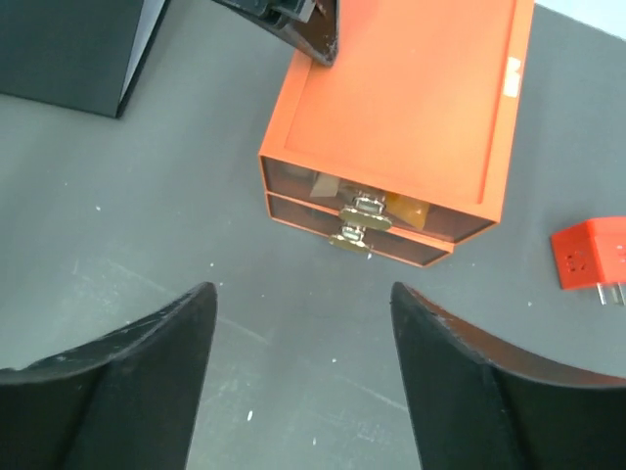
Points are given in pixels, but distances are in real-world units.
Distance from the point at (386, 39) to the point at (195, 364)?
25.9 cm
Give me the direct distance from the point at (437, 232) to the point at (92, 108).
37.0 cm
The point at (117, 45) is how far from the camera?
39.9 cm
